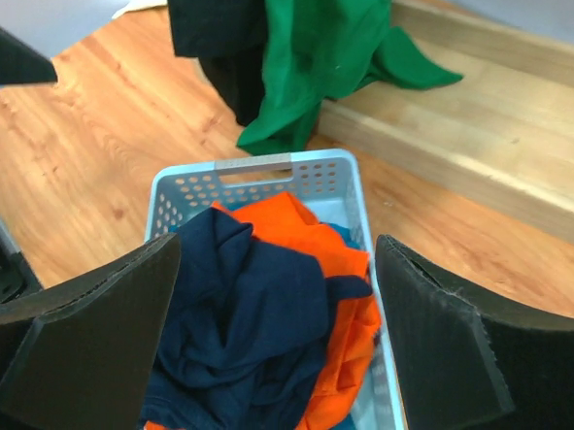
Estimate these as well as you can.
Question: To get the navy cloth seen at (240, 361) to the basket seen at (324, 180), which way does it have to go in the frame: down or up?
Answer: up

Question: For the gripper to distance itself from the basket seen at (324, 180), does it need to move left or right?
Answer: left

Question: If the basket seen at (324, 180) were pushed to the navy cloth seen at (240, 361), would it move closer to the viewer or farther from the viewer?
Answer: closer

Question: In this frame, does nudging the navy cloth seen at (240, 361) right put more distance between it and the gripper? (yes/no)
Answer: no

